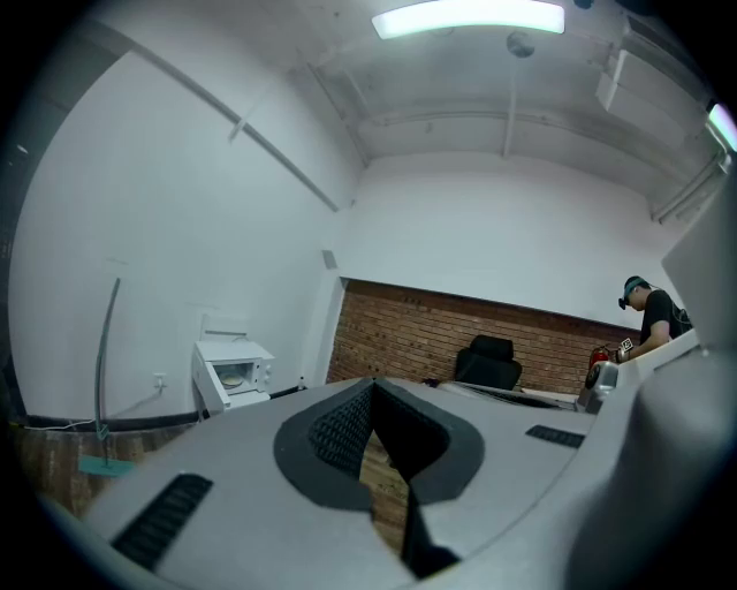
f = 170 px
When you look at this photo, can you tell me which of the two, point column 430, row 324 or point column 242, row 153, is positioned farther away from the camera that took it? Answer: Point column 430, row 324.
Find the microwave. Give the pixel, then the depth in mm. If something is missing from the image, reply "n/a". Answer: column 236, row 370, 968 millimeters
